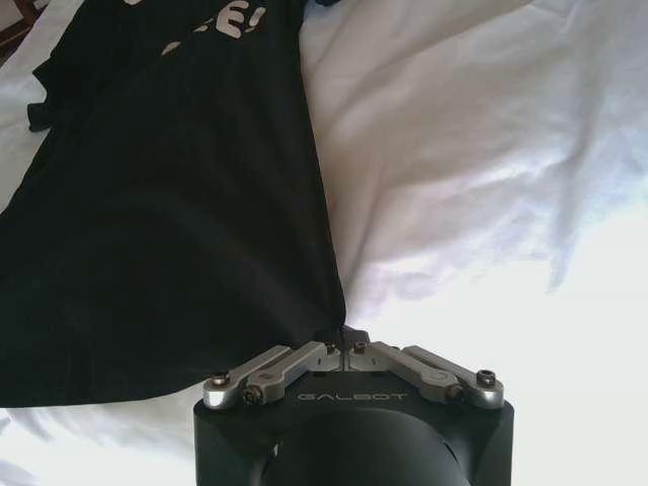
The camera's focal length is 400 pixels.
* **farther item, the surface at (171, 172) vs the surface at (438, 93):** surface at (171, 172)
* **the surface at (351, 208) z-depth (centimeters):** 28.9
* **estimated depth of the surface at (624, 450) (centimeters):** 19.9
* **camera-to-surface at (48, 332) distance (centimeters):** 33.2
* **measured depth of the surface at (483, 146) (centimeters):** 26.3
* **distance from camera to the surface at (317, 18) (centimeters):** 39.7
